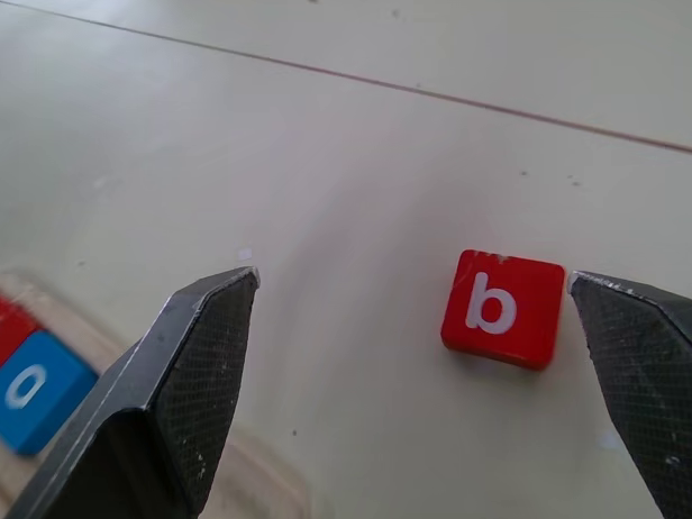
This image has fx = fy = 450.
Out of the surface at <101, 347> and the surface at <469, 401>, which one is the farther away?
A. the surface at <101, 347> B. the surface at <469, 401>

A.

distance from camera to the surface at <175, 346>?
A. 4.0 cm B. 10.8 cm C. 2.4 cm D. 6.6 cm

D.

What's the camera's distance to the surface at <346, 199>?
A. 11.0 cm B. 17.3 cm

B.

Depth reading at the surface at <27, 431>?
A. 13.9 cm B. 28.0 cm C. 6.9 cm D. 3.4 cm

A.

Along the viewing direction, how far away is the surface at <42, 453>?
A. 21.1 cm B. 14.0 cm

B.

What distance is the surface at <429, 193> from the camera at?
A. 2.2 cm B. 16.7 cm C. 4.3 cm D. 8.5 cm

B.

